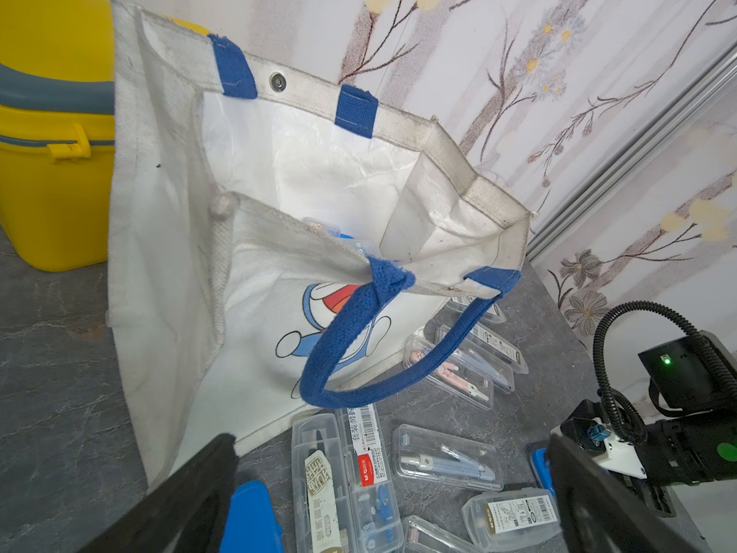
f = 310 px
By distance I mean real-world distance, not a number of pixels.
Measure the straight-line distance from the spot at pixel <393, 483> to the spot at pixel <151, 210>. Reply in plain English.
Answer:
The segment joining the spot at pixel <393, 483> and the spot at pixel <151, 210> has a length of 29.3 cm.
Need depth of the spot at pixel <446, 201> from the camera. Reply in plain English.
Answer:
The picture puts the spot at pixel <446, 201> at a depth of 30.9 cm.
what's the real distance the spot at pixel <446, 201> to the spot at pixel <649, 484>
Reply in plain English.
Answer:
Measured in 3D, the distance from the spot at pixel <446, 201> to the spot at pixel <649, 484> is 35.7 cm.
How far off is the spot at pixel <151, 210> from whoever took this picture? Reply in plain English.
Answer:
The estimated depth of the spot at pixel <151, 210> from the camera is 20.2 cm.
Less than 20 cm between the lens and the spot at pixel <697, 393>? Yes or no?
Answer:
no
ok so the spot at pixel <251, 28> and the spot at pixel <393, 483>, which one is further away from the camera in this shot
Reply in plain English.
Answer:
As for the spot at pixel <251, 28> and the spot at pixel <393, 483>, the farther away is the spot at pixel <251, 28>.
